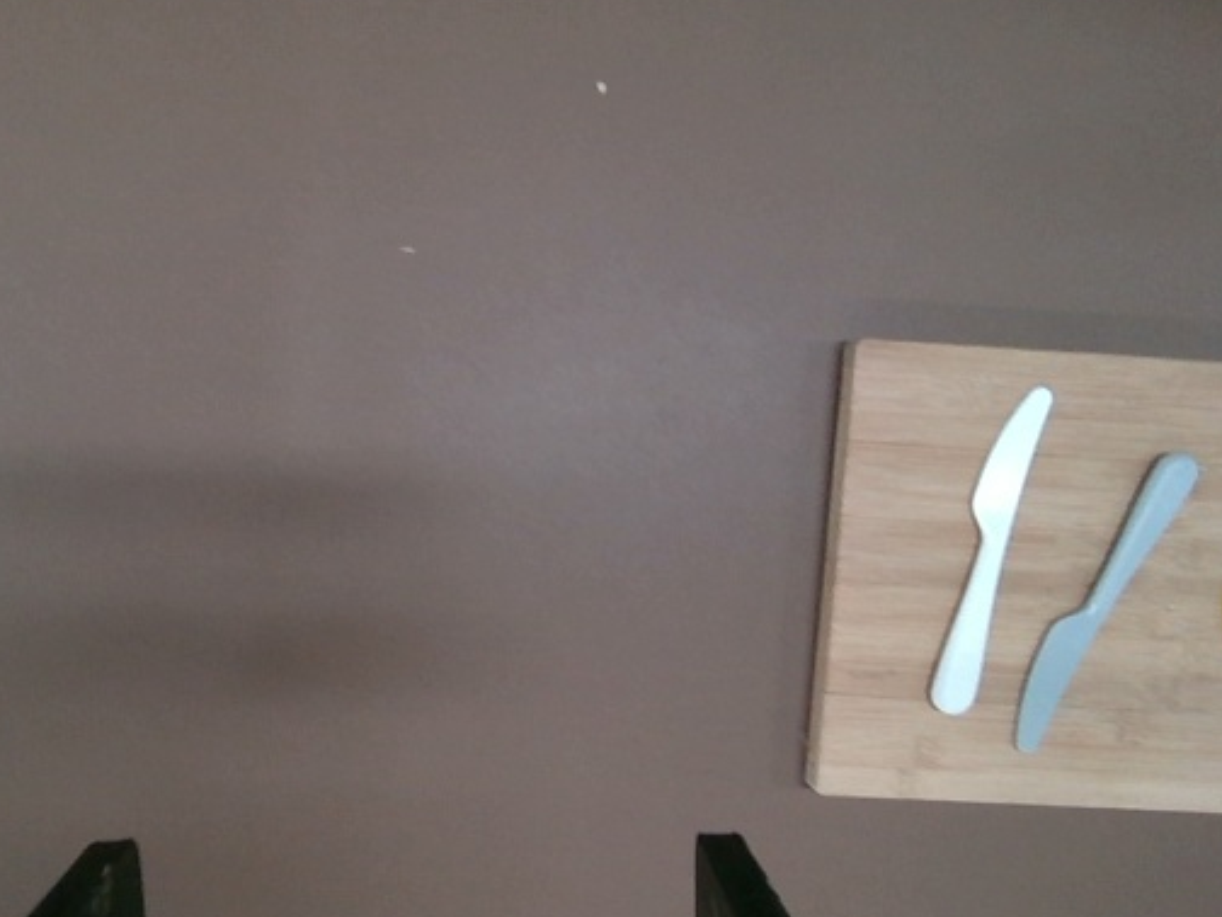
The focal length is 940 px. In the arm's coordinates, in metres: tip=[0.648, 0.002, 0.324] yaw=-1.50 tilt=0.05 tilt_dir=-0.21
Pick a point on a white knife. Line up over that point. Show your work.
White knife: pixel (1004, 469)
Going straight down, the gripper lands at: (445, 584)
Offset right in the image ~ 0.286 m
Offset up in the image ~ 0.057 m
Image right, in the arm's axes = (cos(yaw), sin(yaw)) = (cos(-1.50), sin(-1.50)) = (0.071, -0.997)
Image up, in the arm's axes = (-sin(yaw), cos(yaw)) = (0.997, 0.071)
Move = offset right * image right + offset up * image up = 0.286 * (0.071, -0.997) + 0.057 * (0.997, 0.071) = (0.077, -0.281) m
Target = tip + move = (0.648, 0.002) + (0.077, -0.281) = (0.725, -0.279) m
Distance to move = sqrt(0.077**2 + (-0.281)**2) = 0.291 m
Lined up already (within 0.02 m)? 0.291 >= 0.02, so no
